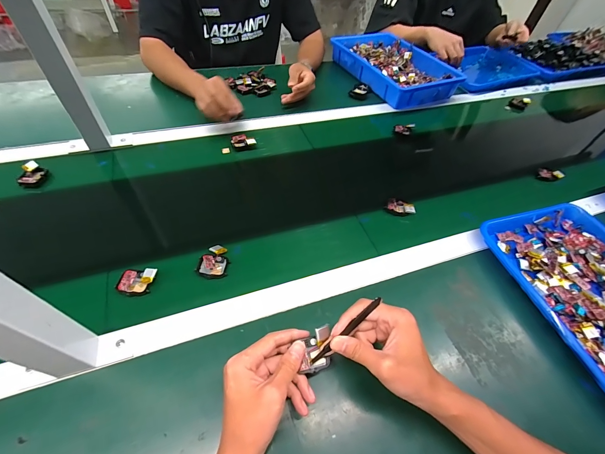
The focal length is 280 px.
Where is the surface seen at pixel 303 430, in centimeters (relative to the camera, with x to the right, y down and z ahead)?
(0.1, 23.2, 32.4)

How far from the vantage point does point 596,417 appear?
36.0 cm

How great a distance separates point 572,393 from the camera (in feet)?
1.241

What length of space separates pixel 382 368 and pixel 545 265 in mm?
367

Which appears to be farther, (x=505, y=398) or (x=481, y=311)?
(x=481, y=311)

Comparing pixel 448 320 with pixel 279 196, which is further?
pixel 279 196

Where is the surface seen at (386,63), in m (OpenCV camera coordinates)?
(0.260, -0.508, 0.887)

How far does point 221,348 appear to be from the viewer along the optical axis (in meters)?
0.365

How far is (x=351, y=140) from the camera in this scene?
67.1 cm

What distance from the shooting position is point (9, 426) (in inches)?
11.88

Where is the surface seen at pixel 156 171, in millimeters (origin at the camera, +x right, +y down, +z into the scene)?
(-319, -120, 619)

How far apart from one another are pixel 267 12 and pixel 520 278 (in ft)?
3.081

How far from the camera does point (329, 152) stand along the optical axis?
661mm

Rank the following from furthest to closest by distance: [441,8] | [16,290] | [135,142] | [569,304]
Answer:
1. [441,8]
2. [135,142]
3. [569,304]
4. [16,290]

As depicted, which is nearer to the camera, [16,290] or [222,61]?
[16,290]

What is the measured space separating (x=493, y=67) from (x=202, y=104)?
1065 millimetres

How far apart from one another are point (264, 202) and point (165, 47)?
48.5cm

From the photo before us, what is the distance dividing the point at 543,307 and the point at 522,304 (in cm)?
3.5

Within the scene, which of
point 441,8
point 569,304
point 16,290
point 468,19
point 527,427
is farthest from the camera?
point 468,19

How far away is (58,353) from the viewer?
0.282 m

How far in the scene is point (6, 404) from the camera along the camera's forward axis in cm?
30.9

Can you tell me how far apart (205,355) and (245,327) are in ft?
0.193

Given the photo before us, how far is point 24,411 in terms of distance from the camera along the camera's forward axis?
0.310 m
